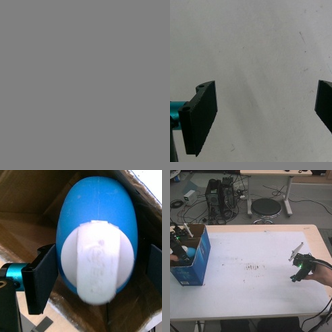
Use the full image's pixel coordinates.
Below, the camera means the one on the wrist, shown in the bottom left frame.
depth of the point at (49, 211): approx. 255 mm
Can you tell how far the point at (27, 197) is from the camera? approx. 174 mm
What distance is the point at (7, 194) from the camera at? approx. 141 mm
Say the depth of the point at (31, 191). approx. 171 mm
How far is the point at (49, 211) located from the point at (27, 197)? approx. 82 mm
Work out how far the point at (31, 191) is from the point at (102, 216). approx. 127 mm
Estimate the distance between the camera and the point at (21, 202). approx. 173 mm
